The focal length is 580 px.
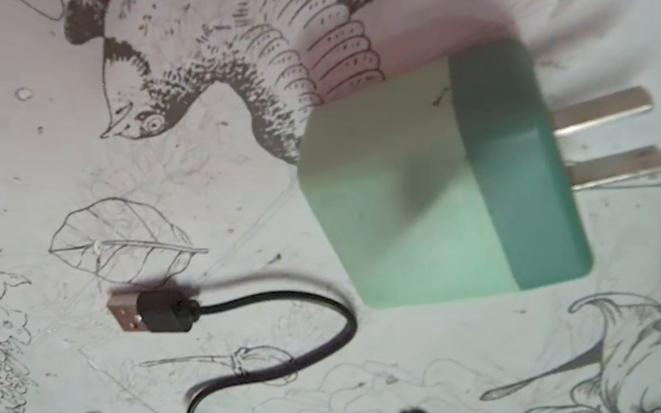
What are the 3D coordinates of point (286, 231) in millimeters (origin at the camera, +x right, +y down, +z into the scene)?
(-13, 5, 156)

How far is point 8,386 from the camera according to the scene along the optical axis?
0.22m

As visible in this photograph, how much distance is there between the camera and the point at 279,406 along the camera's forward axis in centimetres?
20.6

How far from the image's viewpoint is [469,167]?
0.10 metres

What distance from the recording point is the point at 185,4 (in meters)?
0.12

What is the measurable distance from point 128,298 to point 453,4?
12.4cm

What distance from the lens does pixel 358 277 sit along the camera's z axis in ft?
0.41

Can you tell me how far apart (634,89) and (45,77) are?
12.9cm

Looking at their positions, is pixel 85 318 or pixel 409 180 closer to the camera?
pixel 409 180

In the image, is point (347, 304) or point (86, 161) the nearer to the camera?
point (86, 161)

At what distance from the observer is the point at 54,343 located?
20.0 cm

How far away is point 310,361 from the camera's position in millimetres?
186

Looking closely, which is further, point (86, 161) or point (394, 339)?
point (394, 339)

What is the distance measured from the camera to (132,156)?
0.473 feet

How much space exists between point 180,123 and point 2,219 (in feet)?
0.23

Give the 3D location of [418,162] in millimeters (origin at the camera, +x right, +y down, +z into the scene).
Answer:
(15, -8, 105)

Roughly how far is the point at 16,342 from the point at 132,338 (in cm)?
4.8

